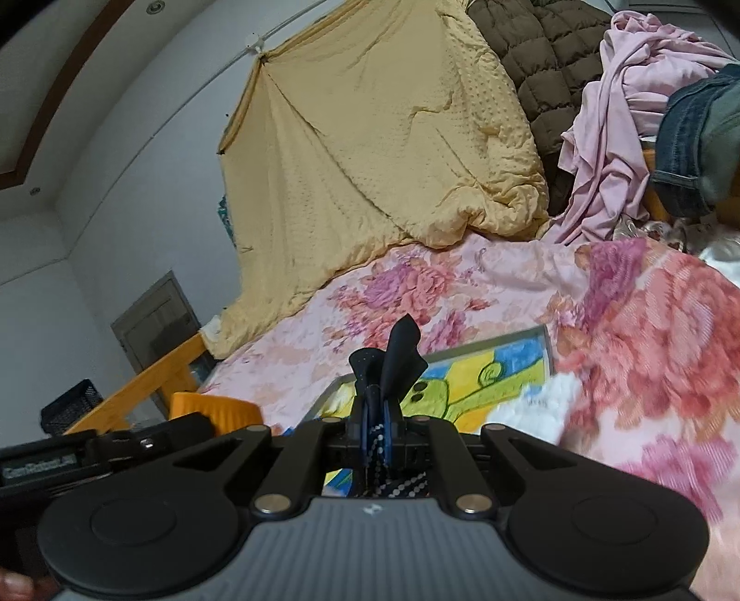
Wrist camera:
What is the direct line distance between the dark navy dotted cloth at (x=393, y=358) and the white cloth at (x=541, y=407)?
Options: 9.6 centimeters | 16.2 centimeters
16.2 centimeters

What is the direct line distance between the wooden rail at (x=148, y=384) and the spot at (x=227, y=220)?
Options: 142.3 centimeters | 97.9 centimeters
97.9 centimeters

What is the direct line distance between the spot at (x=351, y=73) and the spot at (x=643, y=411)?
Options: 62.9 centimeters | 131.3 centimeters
131.3 centimeters

